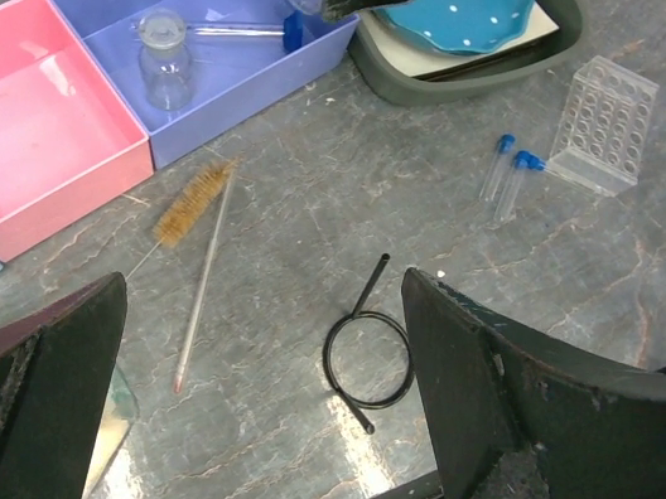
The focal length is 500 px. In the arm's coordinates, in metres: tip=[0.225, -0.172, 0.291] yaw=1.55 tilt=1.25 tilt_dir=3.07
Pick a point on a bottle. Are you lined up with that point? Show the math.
Bottle: at (165, 58)
Spot straight below the gripper: (219, 366)
Gap right in the image ≈ -0.055 m
Gap up in the image ≈ 0.237 m
Image right, in the arm's axes = (cos(yaw), sin(yaw)) = (cos(1.55), sin(1.55)) = (0.021, 1.000)
Image up, in the arm's axes = (-sin(yaw), cos(yaw)) = (-1.000, 0.021)
Move = gap right · image right + gap up · image up = -0.055 · (0.021, 1.000) + 0.237 · (-1.000, 0.021) = (-0.238, -0.050) m
New position = tip + move = (0.225, -0.172) + (-0.238, -0.050) = (-0.013, -0.222) m
Distance to move = √((-0.238)² + (-0.050)²) = 0.243 m
Lined up (within 0.02 m)? 0.243 ≥ 0.02, so no
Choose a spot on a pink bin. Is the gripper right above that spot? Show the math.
Pink bin: at (25, 140)
Spot straight below the gripper: (219, 366)
Gap right in the image ≈ -0.180 m
Gap up in the image ≈ 0.193 m
Image right, in the arm's axes = (cos(yaw), sin(yaw)) = (cos(1.55), sin(1.55)) = (0.021, 1.000)
Image up, in the arm's axes = (-sin(yaw), cos(yaw)) = (-1.000, 0.021)
Move = gap right · image right + gap up · image up = -0.180 · (0.021, 1.000) + 0.193 · (-1.000, 0.021) = (-0.197, -0.176) m
New position = tip + move = (0.225, -0.172) + (-0.197, -0.176) = (0.028, -0.348) m
Distance to move = √((-0.197)² + (-0.176)²) = 0.264 m
Lined up (within 0.02 m)? 0.264 ≥ 0.02, so no
